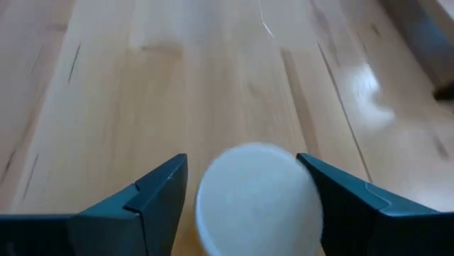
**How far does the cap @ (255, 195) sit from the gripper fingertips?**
About 0.031 m from the cap @ (255, 195).

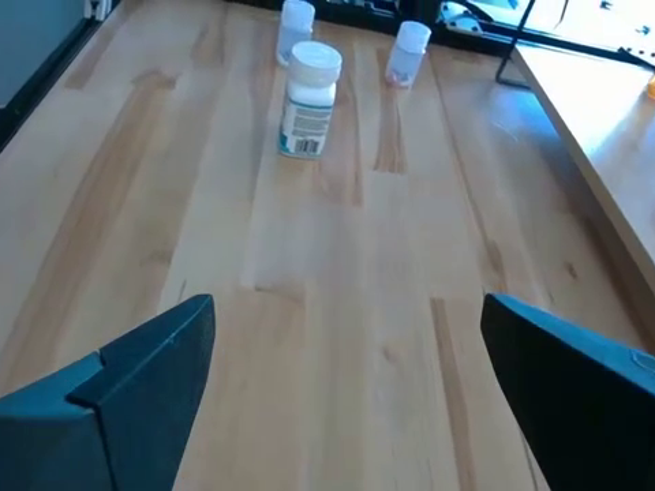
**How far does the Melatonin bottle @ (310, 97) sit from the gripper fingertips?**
About 0.267 m from the Melatonin bottle @ (310, 97).

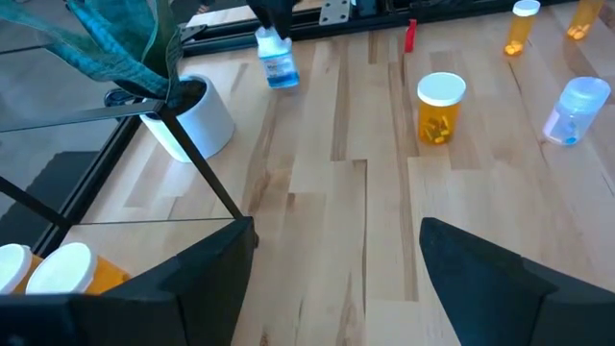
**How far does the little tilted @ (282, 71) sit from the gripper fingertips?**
About 0.376 m from the little tilted @ (282, 71).

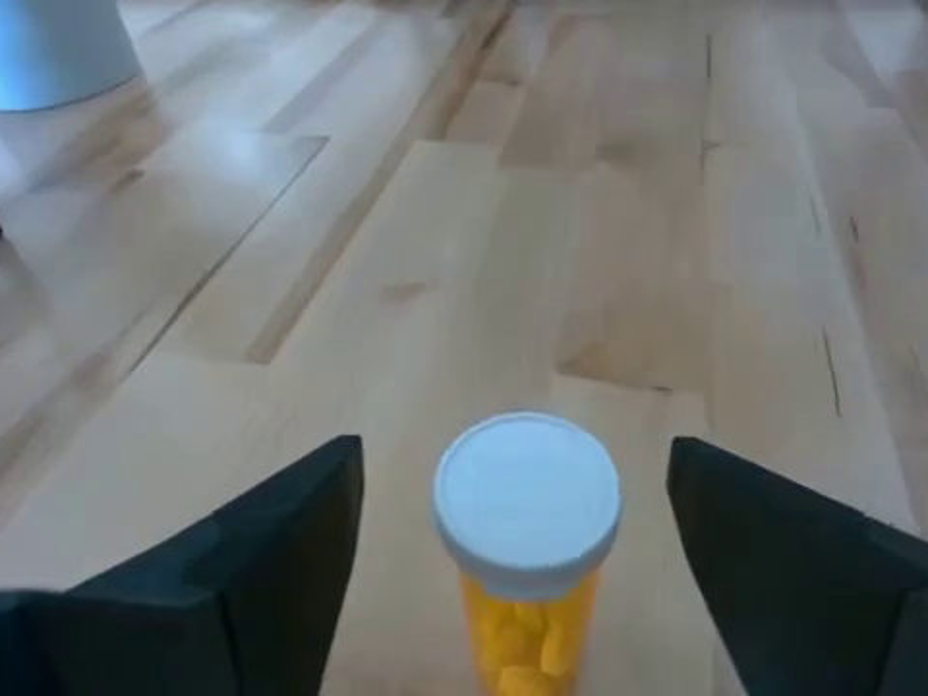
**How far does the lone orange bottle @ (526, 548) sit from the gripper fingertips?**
About 0.030 m from the lone orange bottle @ (526, 548).

